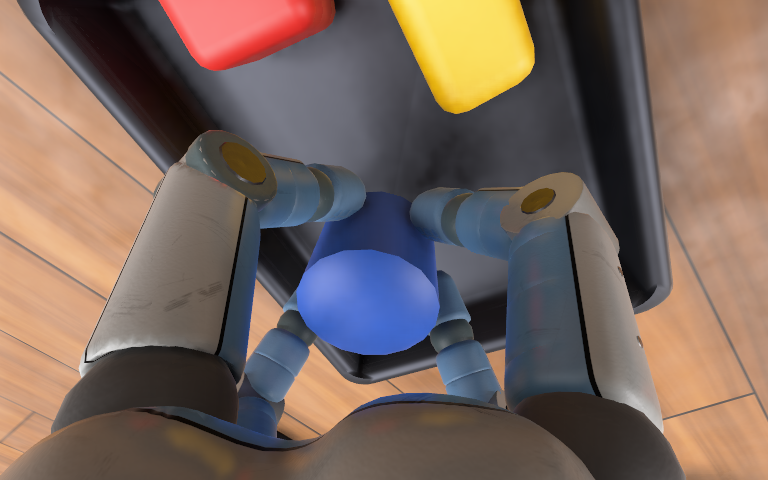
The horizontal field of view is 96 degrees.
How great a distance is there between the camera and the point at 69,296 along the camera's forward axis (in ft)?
0.922

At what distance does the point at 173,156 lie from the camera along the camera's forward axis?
15.8 centimetres

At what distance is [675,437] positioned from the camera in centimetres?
32.9

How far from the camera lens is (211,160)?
75mm

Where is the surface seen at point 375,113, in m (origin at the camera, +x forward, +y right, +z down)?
(0.176, -0.004, -0.064)

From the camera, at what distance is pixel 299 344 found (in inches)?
5.72

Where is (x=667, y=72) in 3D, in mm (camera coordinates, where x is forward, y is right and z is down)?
(167, 137, -81)

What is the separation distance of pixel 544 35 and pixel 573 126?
1.79 inches

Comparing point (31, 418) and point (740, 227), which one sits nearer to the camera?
point (740, 227)

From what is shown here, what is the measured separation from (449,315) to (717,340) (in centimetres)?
25.0

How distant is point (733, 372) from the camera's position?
0.276m

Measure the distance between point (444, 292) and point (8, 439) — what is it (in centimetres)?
60.2

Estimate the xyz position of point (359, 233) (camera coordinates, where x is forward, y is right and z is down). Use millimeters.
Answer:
(125, -9, -2)

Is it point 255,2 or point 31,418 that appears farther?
point 31,418

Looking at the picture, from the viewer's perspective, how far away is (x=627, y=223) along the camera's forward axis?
0.171 metres

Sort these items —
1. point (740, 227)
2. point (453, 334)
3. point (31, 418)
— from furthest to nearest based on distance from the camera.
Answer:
point (31, 418) → point (740, 227) → point (453, 334)

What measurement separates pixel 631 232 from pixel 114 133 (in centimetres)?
28.8

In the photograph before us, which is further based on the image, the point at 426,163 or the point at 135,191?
the point at 135,191

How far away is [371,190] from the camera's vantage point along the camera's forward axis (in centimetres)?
19.9

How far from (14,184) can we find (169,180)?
250mm

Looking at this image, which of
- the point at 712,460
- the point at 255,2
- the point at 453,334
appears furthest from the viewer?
the point at 712,460

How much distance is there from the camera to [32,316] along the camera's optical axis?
0.977 ft

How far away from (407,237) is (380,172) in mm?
73
